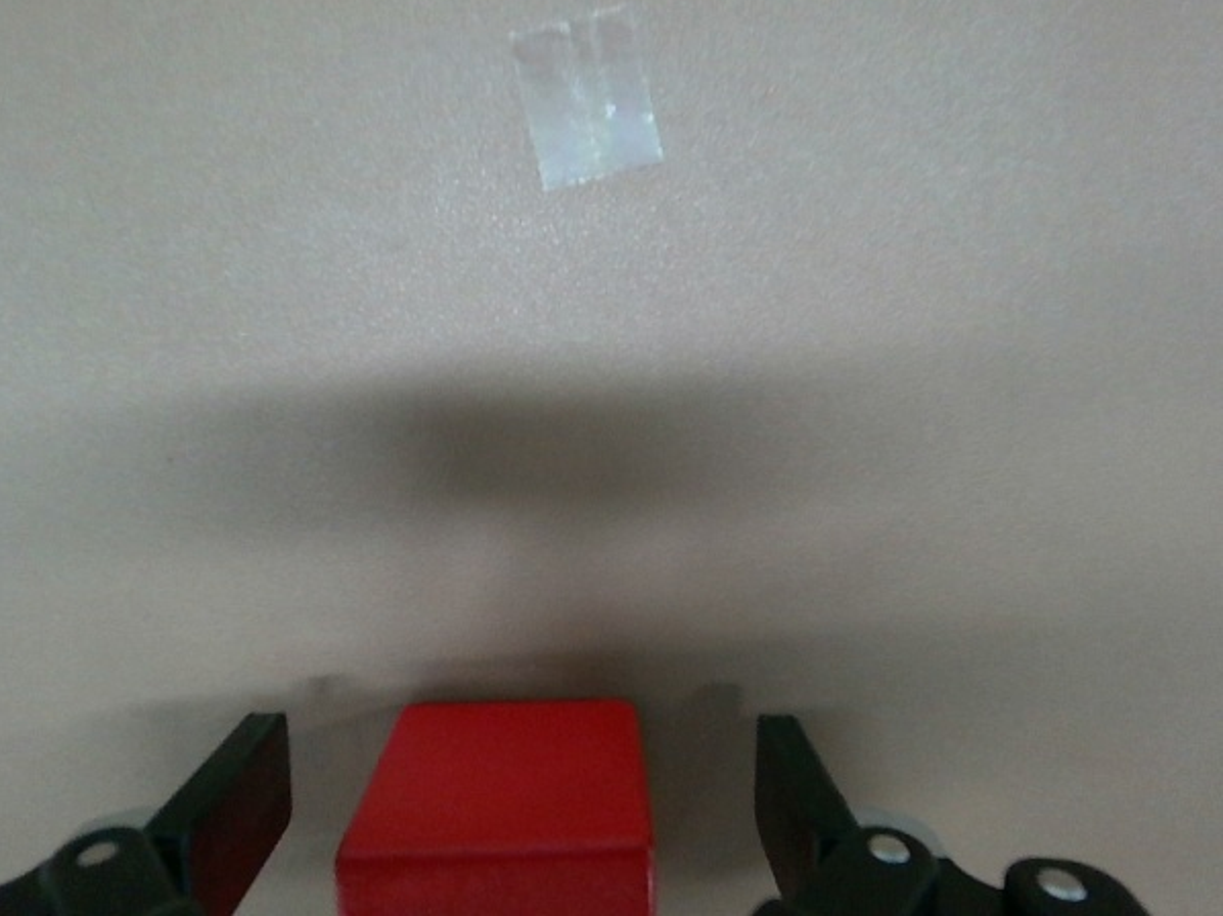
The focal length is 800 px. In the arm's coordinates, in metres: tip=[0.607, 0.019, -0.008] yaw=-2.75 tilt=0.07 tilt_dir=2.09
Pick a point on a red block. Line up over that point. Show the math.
Red block: pixel (497, 804)
Going straight down, the gripper lands at: (525, 733)
Gap right in the picture ≈ -0.003 m
Gap up in the picture ≈ 0.004 m
Picture right, in the arm's axes = (cos(yaw), sin(yaw)) = (cos(-2.75), sin(-2.75)) = (-0.924, -0.382)
Picture up, in the arm's axes = (-sin(yaw), cos(yaw)) = (0.382, -0.924)
Move = gap right × picture right + gap up × picture up = -0.003 × (-0.924, -0.382) + 0.004 × (0.382, -0.924) = (0.004, -0.003) m
New position = tip + move = (0.607, 0.019) + (0.004, -0.003) = (0.611, 0.016) m
Distance to move = √(0.004² + (-0.003)²) = 0.005 m
Lined up already (within 0.02 m)? 0.005 < 0.02, so yes
